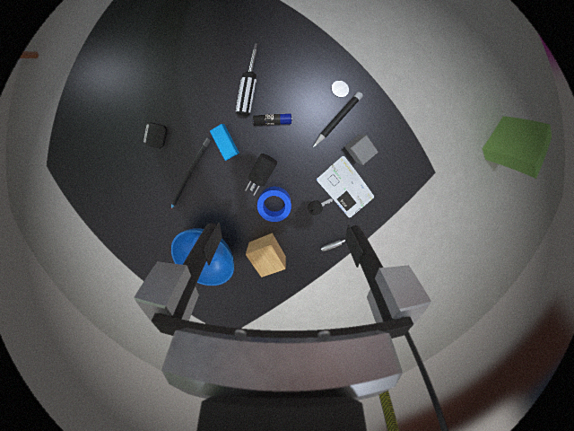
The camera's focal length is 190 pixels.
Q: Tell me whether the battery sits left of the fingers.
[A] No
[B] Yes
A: [B] Yes
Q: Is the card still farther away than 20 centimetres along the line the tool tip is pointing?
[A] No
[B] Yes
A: [A] No
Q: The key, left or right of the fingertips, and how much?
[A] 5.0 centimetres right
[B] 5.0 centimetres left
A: [A] 5.0 centimetres right
